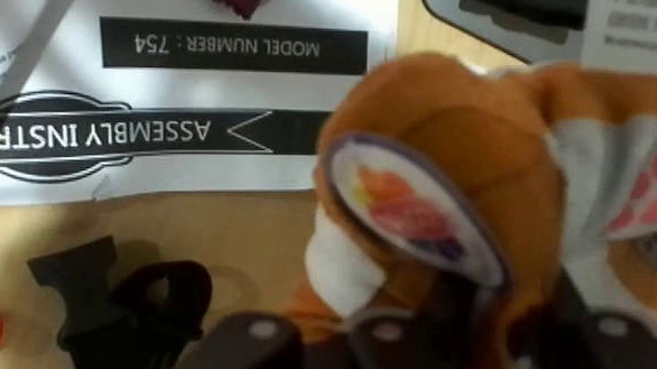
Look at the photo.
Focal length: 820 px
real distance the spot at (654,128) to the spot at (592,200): 0.016 m
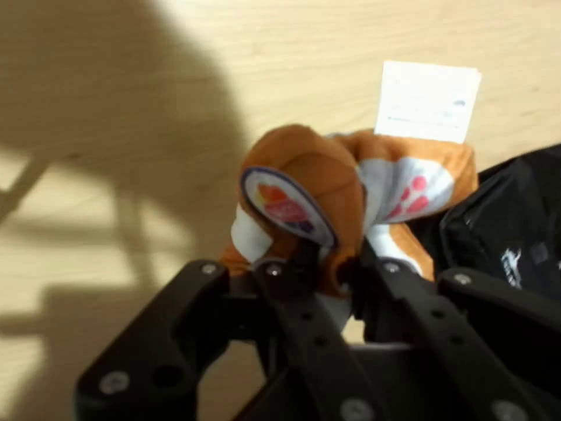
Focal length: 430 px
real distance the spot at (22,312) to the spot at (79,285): 0.035 m
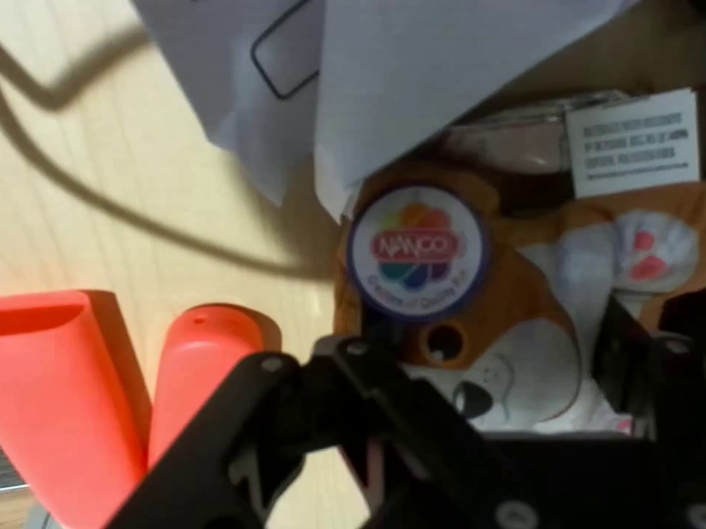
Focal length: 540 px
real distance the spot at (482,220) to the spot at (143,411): 0.148 m
